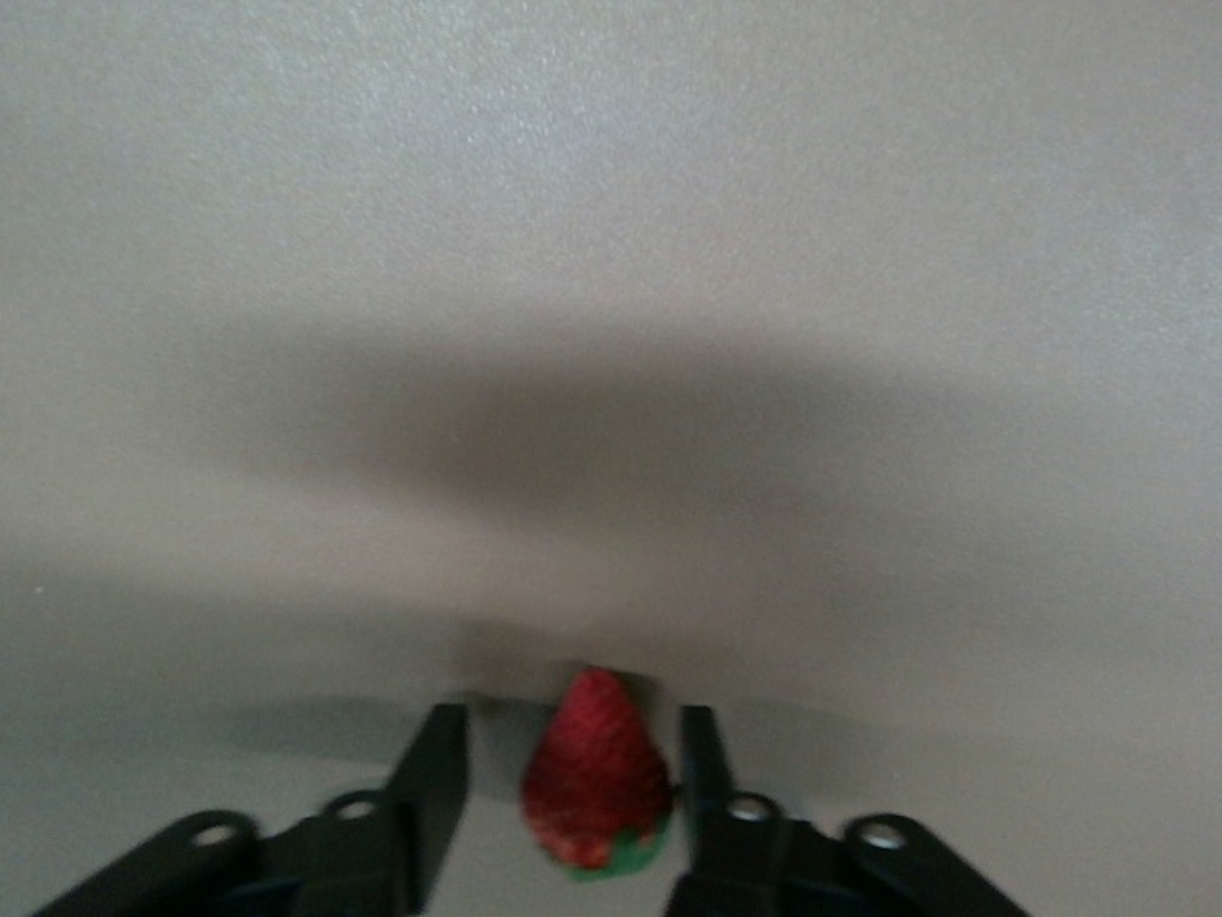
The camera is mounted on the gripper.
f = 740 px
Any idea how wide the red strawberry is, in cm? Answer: 2.9 cm
